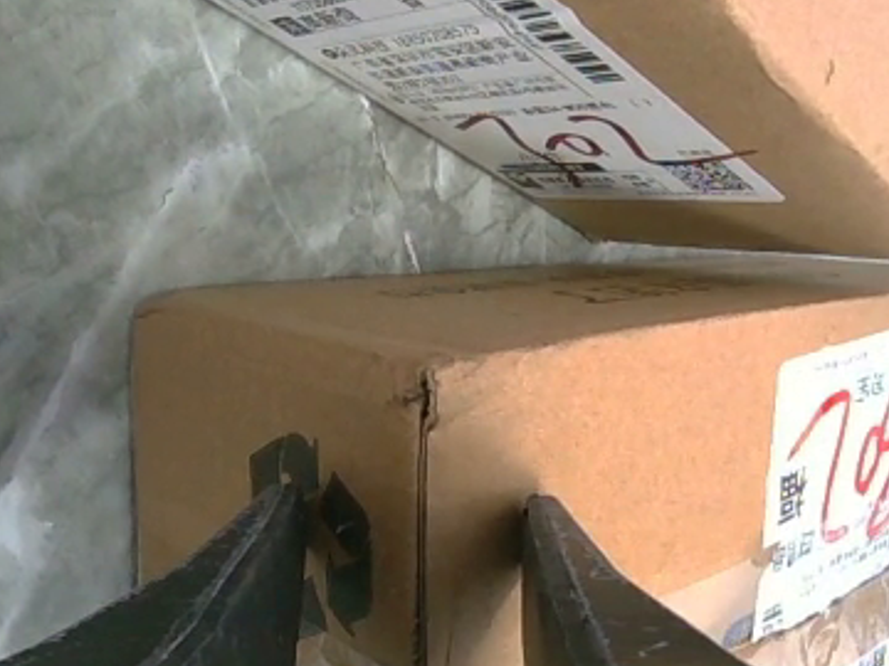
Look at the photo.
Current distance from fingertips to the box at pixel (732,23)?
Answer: 8.9 centimetres
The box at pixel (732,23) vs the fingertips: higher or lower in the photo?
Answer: higher
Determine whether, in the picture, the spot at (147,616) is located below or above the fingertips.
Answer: below
